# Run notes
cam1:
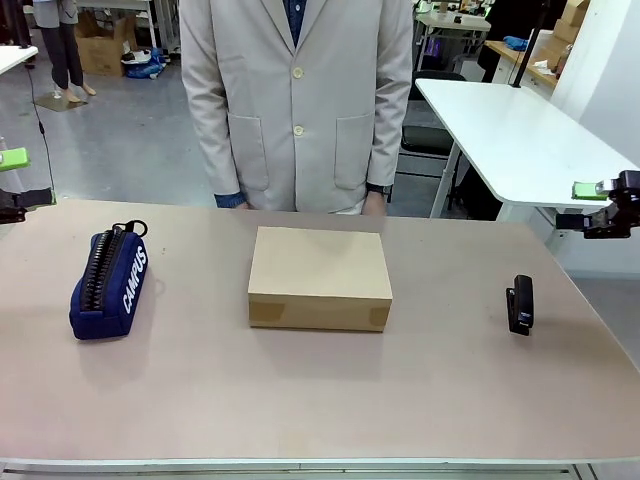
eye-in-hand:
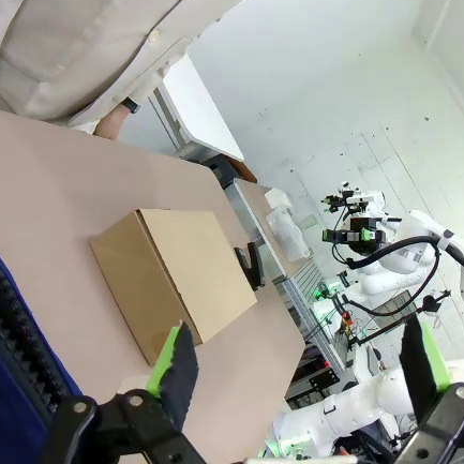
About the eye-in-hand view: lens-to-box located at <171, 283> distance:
443mm.
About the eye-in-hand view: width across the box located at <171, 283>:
180mm.
